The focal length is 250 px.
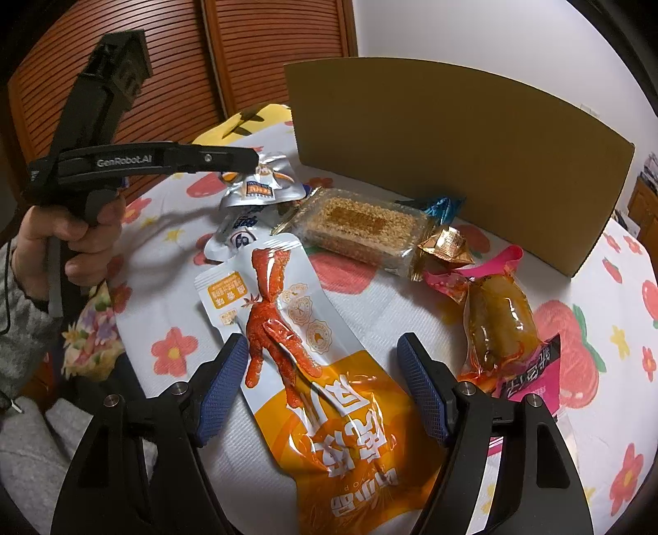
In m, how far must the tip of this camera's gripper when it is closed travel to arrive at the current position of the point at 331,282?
0.040

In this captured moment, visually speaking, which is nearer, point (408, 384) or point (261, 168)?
point (408, 384)

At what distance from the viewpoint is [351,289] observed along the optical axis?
0.151 m

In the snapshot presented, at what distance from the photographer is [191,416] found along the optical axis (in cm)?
6.2

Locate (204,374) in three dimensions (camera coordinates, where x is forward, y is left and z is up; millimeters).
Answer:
(81, 44, -38)

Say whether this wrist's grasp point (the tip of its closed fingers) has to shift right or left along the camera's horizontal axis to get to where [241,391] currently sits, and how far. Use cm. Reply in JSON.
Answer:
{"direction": "left", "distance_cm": 4.1}

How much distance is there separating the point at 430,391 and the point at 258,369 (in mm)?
75

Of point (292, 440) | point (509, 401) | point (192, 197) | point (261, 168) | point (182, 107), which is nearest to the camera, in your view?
point (509, 401)

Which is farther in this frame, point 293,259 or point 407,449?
point 293,259

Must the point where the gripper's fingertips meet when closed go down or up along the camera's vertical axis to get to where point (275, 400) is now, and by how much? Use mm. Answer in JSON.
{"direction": "down", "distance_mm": 19}

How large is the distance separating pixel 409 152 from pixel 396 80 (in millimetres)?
60

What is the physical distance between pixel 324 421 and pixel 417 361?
44mm

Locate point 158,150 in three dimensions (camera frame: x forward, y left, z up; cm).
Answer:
(10.1, 8.6, 6.4)

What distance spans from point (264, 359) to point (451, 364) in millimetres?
93

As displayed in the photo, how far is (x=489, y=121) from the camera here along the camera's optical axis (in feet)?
0.379

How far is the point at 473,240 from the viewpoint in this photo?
0.168 m

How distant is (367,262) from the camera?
6.22 inches

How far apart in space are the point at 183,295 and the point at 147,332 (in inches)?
1.50

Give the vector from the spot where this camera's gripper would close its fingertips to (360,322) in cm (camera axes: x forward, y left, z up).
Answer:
(0.6, -1.9, 1.0)

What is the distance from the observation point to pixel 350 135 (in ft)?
0.675

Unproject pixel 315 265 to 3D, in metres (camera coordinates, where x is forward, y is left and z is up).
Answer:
(0.166, 0.005, 0.004)

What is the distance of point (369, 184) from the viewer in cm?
23.2

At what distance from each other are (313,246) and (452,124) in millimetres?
135

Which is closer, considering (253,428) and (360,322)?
(253,428)

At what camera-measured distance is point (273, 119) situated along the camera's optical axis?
0.632 meters

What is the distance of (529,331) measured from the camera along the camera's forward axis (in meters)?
0.082

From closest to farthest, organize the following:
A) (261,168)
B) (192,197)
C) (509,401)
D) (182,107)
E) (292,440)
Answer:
(509,401)
(292,440)
(261,168)
(192,197)
(182,107)
